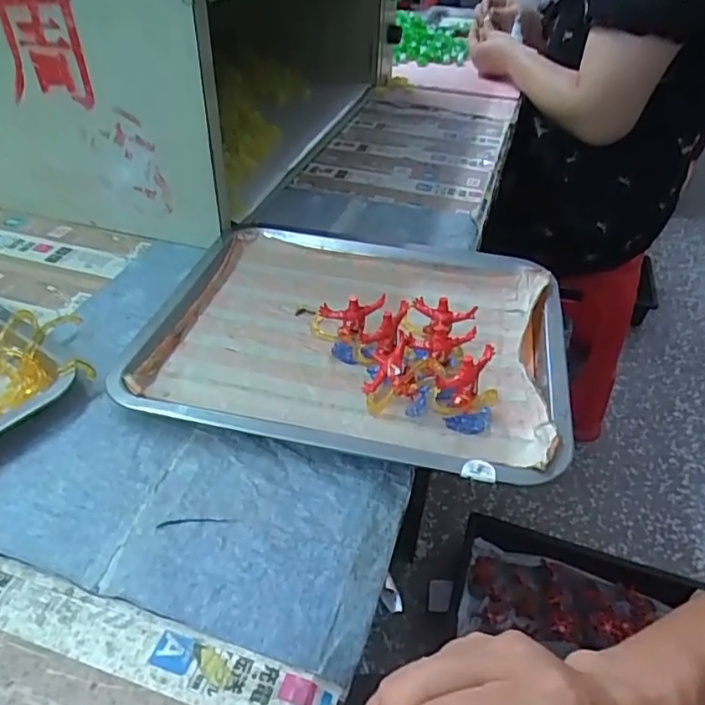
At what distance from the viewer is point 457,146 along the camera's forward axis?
0.801 meters

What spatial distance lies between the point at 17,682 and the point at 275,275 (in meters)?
0.360

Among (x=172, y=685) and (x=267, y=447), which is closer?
(x=172, y=685)

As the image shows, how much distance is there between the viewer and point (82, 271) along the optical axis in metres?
0.531

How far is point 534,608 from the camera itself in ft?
3.285

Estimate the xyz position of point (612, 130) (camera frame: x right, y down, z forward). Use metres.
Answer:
(0.385, -0.329, 0.853)

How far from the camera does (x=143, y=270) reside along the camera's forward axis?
1.763 feet

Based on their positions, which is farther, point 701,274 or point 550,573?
point 701,274

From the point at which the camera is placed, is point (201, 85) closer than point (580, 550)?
Yes

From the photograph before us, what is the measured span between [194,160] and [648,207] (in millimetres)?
786

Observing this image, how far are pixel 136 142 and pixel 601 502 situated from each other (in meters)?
1.117

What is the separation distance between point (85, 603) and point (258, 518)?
0.097 m

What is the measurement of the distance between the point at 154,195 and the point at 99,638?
1.310 feet

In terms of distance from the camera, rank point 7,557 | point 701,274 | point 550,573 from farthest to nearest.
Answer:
point 701,274 > point 550,573 > point 7,557

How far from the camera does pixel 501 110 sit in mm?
914

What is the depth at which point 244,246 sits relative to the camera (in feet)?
1.819

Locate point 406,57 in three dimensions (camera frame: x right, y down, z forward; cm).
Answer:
(10.6, -57.8, 112.9)

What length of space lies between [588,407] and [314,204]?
931mm

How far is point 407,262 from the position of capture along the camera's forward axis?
539 millimetres

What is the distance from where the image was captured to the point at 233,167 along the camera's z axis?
665 millimetres

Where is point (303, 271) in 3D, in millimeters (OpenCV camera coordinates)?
(-46, -76, 539)

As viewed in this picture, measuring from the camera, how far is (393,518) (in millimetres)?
344

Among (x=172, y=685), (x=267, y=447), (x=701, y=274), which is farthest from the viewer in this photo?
(x=701, y=274)
